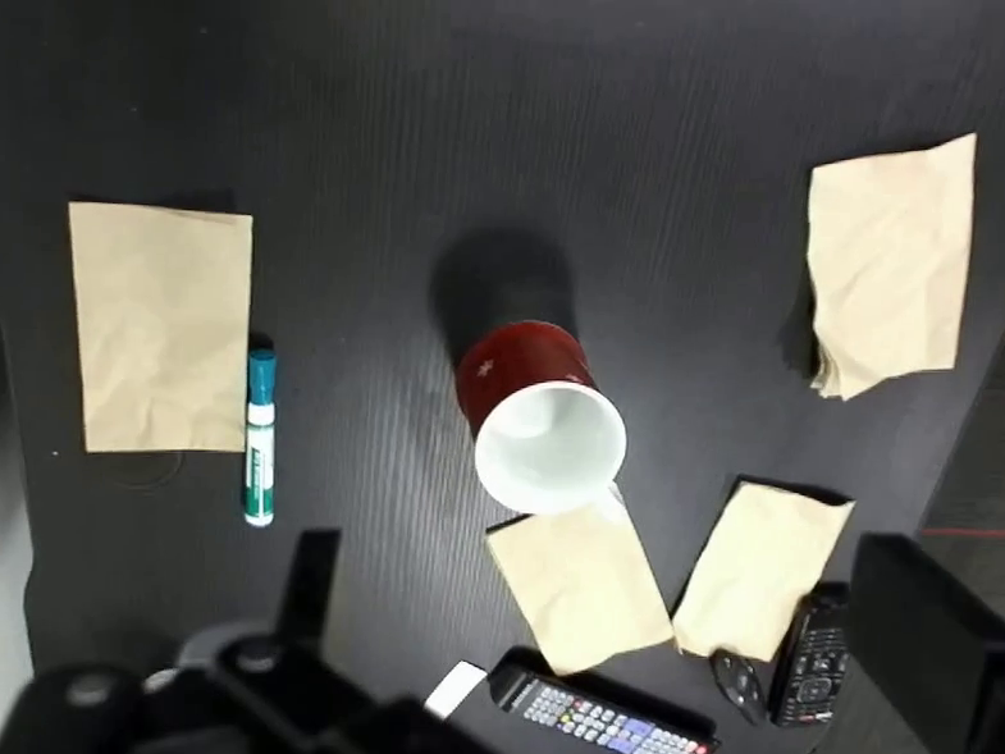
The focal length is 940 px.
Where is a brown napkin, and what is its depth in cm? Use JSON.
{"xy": [759, 569], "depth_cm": 75.9}
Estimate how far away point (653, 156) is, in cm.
57.8
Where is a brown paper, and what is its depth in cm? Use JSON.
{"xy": [161, 257], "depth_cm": 58.2}
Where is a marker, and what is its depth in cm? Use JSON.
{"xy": [259, 405], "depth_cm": 62.1}
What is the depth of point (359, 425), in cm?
65.8
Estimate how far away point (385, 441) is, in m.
0.67
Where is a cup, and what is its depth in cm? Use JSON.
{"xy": [548, 428], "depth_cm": 65.8}
